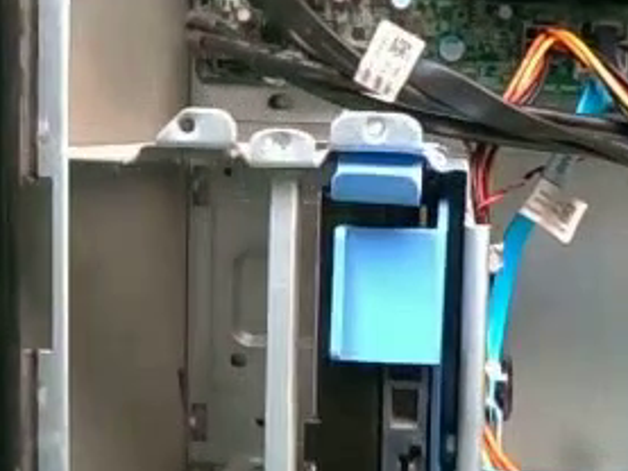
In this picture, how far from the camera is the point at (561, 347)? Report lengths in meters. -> 0.327
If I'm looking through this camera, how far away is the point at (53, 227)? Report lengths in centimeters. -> 17.0
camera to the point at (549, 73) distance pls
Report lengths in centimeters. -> 29.5
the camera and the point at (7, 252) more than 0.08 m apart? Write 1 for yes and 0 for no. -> 1
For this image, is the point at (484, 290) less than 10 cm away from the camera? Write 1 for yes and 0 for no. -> 0
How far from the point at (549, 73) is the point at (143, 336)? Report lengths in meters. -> 0.157
